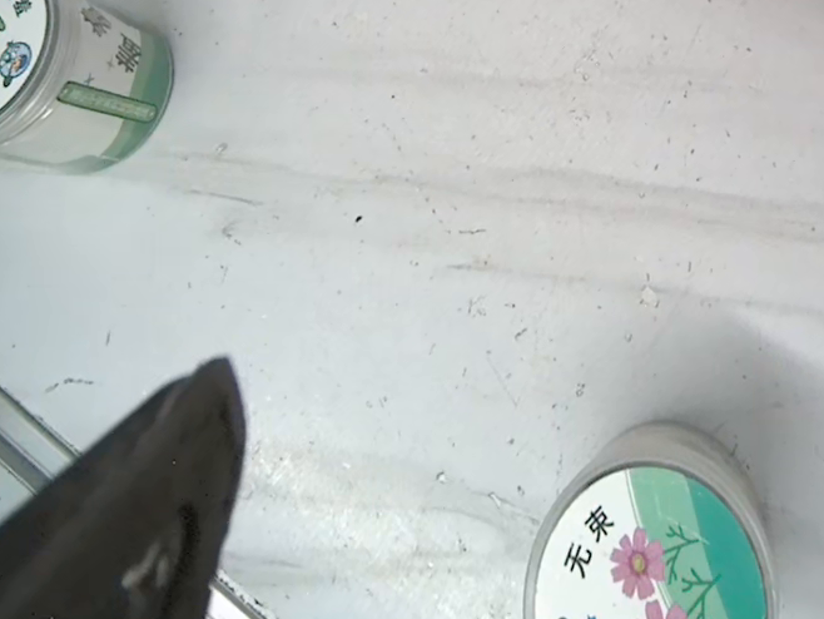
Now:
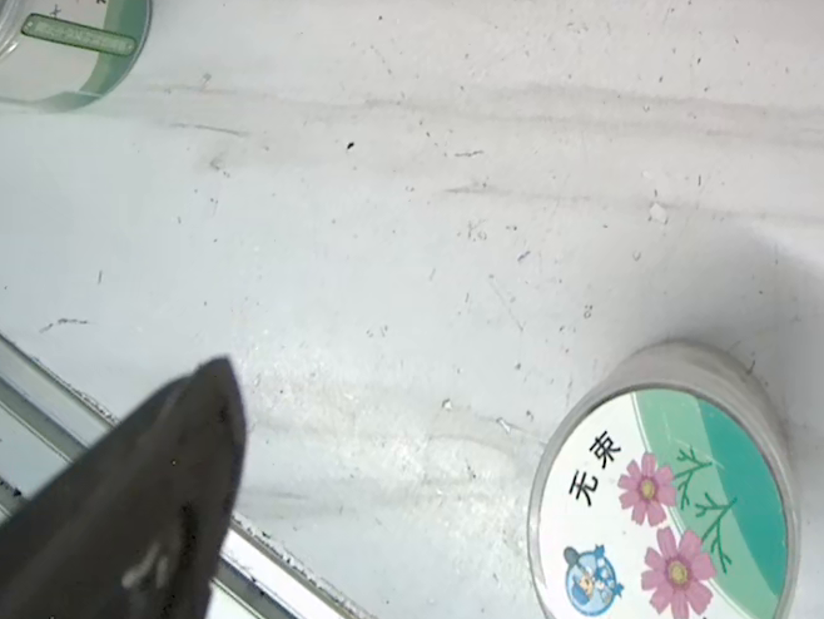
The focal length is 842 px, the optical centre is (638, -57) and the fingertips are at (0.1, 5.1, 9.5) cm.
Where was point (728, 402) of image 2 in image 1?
[714, 482]
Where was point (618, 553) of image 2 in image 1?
out of view
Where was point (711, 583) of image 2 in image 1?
out of view
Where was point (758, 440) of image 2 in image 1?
[741, 519]
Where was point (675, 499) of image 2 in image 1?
[663, 573]
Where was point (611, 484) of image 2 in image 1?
[604, 557]
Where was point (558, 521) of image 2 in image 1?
[553, 592]
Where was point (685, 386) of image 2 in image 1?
[674, 465]
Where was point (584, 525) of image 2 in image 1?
[577, 596]
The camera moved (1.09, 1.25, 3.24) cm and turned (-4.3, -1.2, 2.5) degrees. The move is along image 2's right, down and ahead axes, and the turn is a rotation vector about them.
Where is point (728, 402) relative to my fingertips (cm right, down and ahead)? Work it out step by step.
Same point in image 1: (714, 482)
Lens distortion: small
Without the rotation = (714, 482) rotated by (4.3, 1.2, -2.5) degrees = (749, 394)
Disparity in x = 749 − 728 = 21 px
Pixels from centre = 749 − 638 = 111 px
Depth = (focal length × move right − pixels from centre × move ahead) / disparity = (842 × 1.09 − 111 × 3.24) / 21 = (917.78 − 359.64) / 21 = 558.14 / 21 = 26.6 cm
Right of the camera ≈ 2.9 cm
Down from the camera ≈ 13.5 cm
From the fingertips = (right, down, depth) − fingertips = (2.9, 13.5, 26.6) − (0.1, 5.1, 9.5) = (2.8, 8.4, 17.1) cm
Would closing now pinch that exact spot? no
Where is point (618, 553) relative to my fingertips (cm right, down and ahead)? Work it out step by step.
Same point in image 1: out of view, so can't triangulate
Depth by eye ≈ 25.2 cm
Right of the camera ≈ -0.6 cm
Down from the camera ≈ 17.0 cm
From the fingertips = (right, down, depth) − fingertips = (-0.6, 17.0, 25.2) − (0.1, 5.1, 9.5) = (-0.7, 11.9, 15.7) cm
Would closing now pinch that exact spot? no
